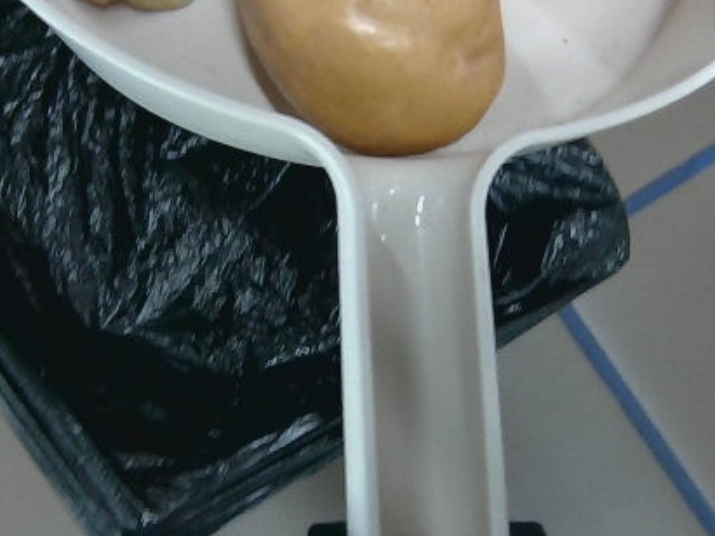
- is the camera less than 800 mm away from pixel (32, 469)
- yes
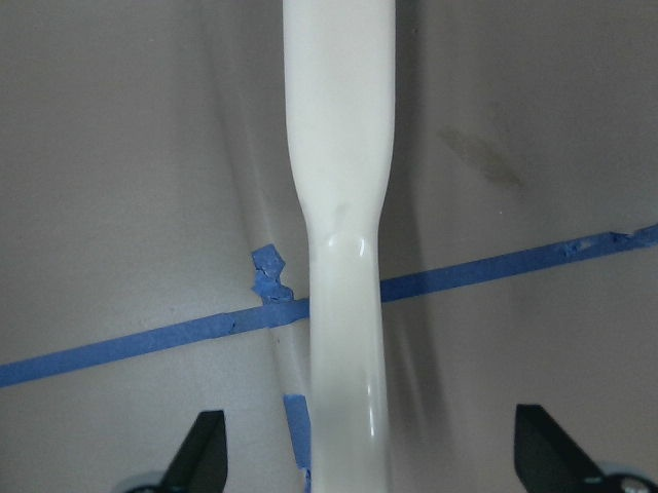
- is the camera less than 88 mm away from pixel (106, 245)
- no
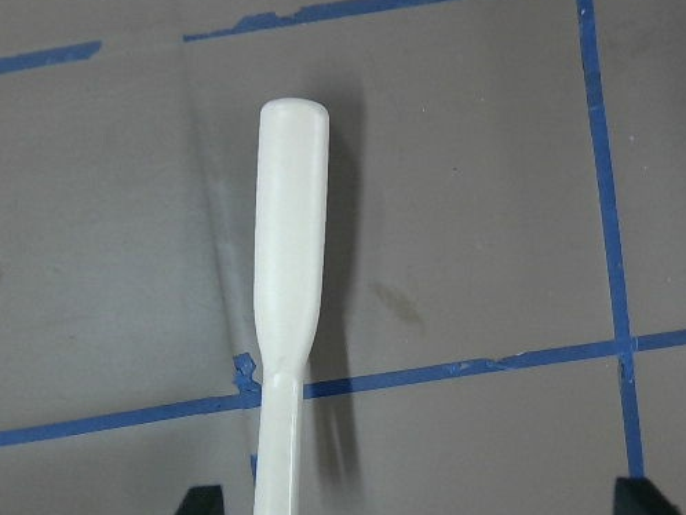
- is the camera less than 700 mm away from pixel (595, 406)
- yes
